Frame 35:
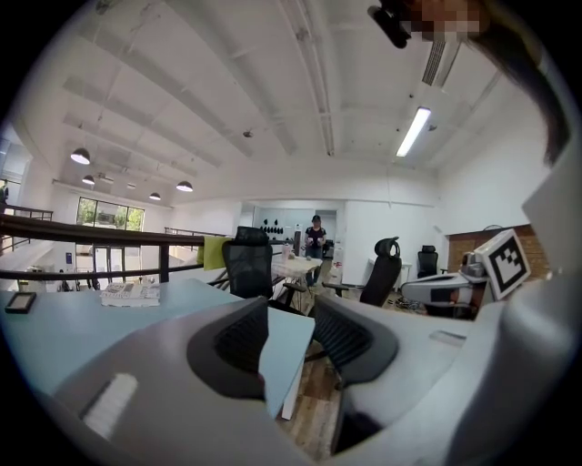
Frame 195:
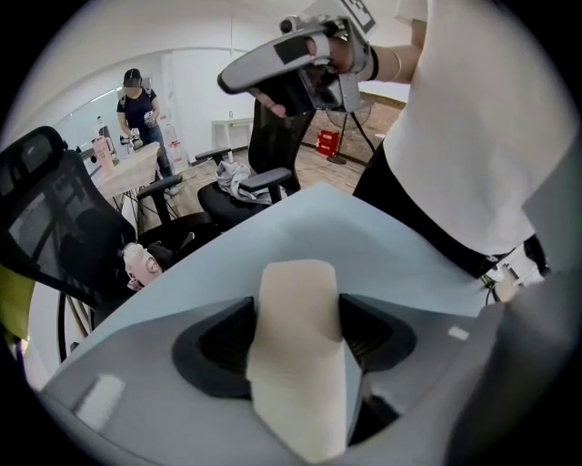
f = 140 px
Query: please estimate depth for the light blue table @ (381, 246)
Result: around 0.16 meters
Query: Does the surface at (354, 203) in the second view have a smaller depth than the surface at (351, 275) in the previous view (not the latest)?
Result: yep
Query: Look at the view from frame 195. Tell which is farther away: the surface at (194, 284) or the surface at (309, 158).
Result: the surface at (309, 158)
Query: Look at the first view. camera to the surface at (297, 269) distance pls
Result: around 1.57 meters
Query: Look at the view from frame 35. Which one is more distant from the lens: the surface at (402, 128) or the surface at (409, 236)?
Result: the surface at (409, 236)
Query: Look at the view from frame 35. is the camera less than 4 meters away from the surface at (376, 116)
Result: yep
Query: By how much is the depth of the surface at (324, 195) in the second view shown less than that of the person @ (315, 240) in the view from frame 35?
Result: 2.44 meters
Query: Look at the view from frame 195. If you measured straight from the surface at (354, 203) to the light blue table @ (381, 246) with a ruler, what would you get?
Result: around 0.09 meters
